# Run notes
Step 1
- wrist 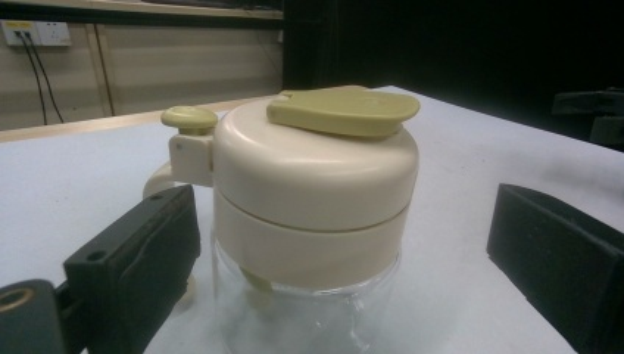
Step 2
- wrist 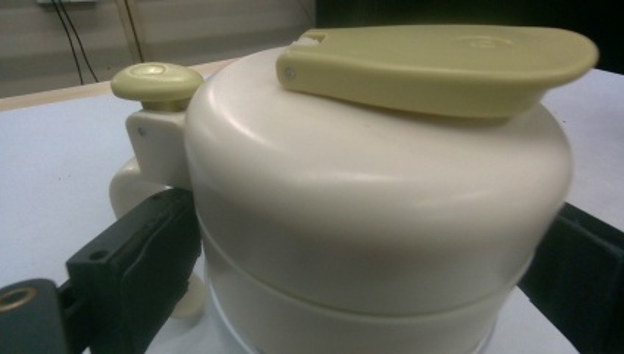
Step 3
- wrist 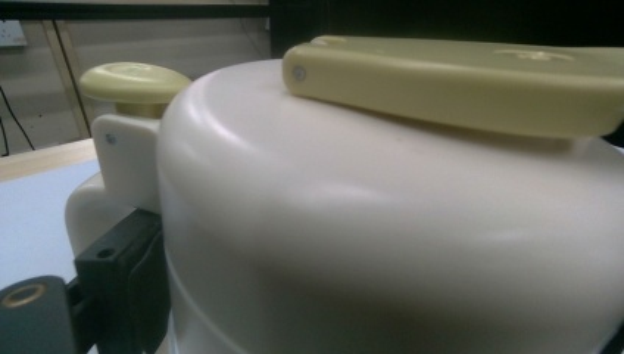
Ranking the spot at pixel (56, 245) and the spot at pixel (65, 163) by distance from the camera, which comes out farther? spot at pixel (65, 163)
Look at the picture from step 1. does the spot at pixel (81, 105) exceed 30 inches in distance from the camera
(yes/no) Yes
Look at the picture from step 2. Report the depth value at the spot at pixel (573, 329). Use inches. 2.7
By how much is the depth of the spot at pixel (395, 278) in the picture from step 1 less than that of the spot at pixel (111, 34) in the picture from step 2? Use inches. 38.6
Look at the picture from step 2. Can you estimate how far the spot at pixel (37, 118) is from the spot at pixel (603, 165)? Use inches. 19.4
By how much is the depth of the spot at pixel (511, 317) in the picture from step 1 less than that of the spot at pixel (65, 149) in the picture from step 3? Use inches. 6.4
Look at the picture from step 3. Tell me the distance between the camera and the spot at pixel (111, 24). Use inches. 46.5
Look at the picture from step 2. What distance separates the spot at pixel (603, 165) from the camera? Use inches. 10.3
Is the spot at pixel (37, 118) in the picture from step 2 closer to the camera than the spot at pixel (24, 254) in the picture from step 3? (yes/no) No
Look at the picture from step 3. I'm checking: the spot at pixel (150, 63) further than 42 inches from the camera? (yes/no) Yes
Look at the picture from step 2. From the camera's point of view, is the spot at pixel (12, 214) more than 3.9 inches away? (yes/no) Yes
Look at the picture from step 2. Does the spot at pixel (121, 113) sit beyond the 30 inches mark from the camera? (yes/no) No
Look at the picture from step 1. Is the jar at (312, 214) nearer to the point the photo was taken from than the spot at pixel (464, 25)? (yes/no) Yes
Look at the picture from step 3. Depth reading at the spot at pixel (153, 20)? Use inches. 45.5
